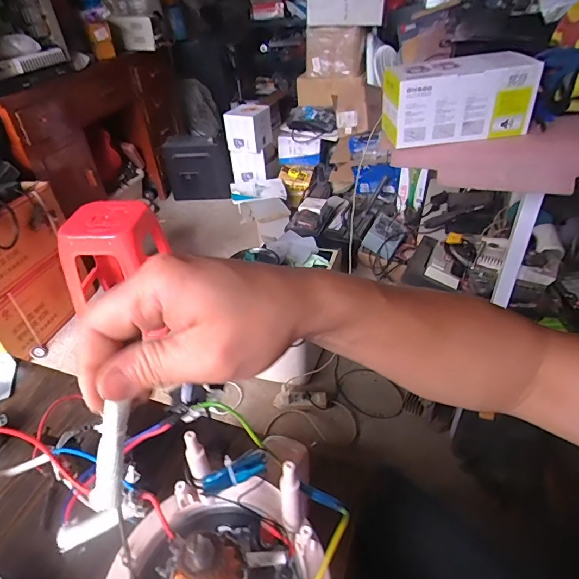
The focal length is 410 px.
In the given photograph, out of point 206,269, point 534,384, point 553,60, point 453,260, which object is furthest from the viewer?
point 453,260

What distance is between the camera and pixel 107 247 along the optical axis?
140.6cm

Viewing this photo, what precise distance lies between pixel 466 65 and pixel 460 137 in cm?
11.2

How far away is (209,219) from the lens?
226.0cm

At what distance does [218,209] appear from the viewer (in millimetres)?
2256

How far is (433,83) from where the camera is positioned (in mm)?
640

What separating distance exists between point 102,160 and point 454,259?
1656mm

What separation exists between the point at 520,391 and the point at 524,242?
0.69 meters

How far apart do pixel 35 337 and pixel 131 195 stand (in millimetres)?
1009

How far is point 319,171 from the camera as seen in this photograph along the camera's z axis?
7.072ft

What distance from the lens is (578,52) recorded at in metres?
0.69

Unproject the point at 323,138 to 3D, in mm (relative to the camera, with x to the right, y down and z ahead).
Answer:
(181, -808, 2190)

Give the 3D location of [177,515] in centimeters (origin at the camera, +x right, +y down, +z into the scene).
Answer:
(-6.8, 13.7, 24.8)

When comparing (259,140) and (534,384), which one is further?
(259,140)

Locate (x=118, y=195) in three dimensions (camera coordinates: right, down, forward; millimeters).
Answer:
(-885, -488, 2125)

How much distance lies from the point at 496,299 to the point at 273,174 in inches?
61.87

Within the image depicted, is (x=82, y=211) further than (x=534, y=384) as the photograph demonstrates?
Yes

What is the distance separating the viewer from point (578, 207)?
1.02 meters

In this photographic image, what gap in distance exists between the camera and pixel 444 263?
136.9 centimetres

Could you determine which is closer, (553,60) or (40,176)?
(553,60)

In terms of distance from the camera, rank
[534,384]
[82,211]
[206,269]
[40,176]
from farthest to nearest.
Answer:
[40,176], [82,211], [534,384], [206,269]

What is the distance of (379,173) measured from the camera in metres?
2.01

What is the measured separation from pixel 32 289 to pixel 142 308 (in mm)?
1583
